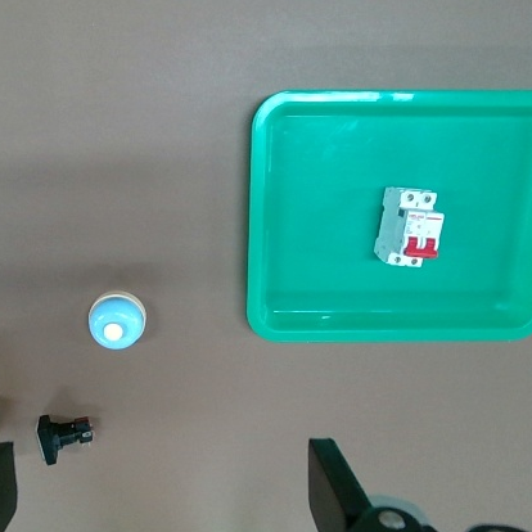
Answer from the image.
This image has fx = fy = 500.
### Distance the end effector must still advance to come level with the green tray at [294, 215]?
~385 millimetres

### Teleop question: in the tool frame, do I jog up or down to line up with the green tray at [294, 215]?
Up

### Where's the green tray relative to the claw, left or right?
Right

